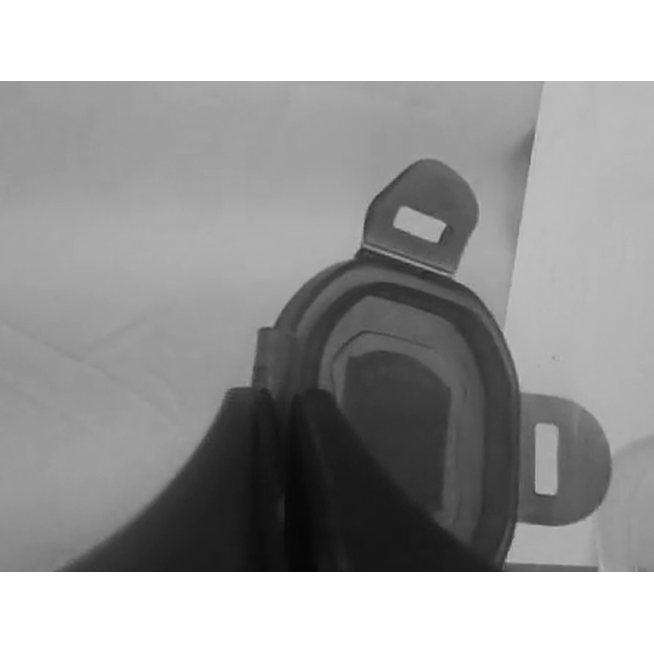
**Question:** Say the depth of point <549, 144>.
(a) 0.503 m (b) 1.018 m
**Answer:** (a)

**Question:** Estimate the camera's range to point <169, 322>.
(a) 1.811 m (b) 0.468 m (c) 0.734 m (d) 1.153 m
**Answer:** (b)

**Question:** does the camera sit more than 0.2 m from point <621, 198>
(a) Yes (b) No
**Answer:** (a)

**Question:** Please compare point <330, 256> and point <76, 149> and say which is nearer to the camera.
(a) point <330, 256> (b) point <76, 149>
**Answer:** (b)

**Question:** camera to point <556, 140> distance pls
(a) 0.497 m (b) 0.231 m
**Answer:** (a)

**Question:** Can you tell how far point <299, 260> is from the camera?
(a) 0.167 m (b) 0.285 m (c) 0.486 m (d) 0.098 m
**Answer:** (c)

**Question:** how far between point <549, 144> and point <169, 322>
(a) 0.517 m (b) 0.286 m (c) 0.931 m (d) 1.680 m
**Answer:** (b)

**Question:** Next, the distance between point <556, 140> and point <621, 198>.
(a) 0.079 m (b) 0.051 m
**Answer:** (a)

